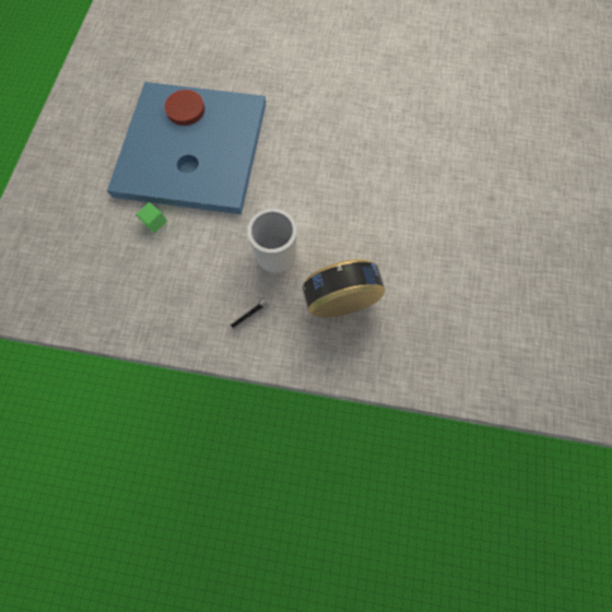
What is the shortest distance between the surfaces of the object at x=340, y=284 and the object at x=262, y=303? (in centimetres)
4.7 centimeters
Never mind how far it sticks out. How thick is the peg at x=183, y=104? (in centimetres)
5.2 centimeters
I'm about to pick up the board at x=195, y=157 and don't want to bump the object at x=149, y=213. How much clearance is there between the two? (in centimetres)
1.2 centimeters
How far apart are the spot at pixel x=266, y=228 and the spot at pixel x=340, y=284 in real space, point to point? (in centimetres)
13.4 centimeters
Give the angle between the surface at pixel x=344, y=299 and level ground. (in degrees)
89°
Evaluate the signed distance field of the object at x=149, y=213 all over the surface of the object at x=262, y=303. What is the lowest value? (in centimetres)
15.6 centimeters
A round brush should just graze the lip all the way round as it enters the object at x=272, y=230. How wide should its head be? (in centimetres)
4.5 centimeters
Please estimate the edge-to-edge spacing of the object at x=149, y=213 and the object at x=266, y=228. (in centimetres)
12.0 centimeters
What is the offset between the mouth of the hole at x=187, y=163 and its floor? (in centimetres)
1.3 centimeters
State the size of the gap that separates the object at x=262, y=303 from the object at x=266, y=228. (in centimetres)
3.6 centimeters
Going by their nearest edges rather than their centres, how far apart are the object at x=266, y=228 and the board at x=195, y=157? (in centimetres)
4.6 centimeters
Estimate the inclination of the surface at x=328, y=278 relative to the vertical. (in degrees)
65°
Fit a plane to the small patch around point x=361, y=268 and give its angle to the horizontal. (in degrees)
23°
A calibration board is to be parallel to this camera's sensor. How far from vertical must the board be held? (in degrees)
73°
